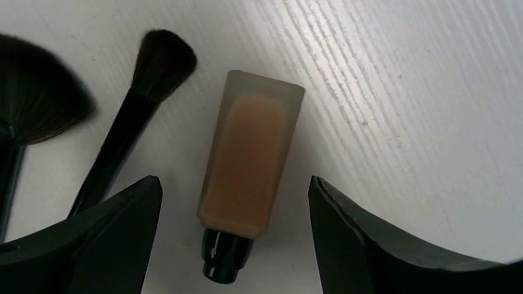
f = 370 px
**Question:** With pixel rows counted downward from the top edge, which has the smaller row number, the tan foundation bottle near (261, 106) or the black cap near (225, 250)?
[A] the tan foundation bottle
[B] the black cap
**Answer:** [A] the tan foundation bottle

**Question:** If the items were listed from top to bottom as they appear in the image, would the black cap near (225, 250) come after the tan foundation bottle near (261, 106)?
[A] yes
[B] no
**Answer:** [A] yes

